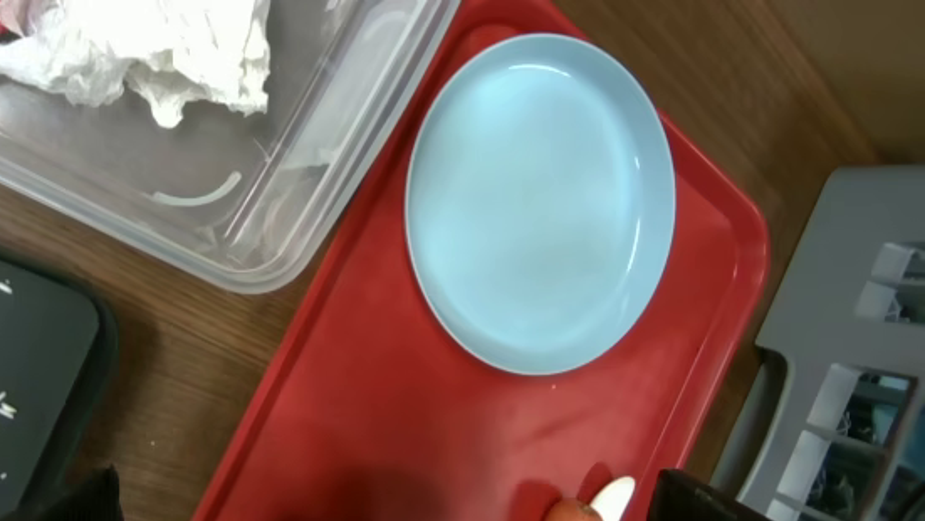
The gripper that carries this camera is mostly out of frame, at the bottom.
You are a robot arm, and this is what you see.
Along the approach direction, how far is the red tray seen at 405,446 past the fingertips?
A. 34.8 cm
B. 8.1 cm
C. 16.8 cm
D. 3.9 cm

C

For alignment with the pale blue bowl seen at 543,175, is a left correction of the hand required?
A. Yes
B. No

B

How far from the camera would you say the pale blue bowl seen at 543,175 is?
A. 31.7 cm
B. 227.0 cm
C. 61.1 cm
D. 117.8 cm

A

Left/right offset of the red tray with respect to the end effector? Report lengths in centimetres.

right 1.0 cm

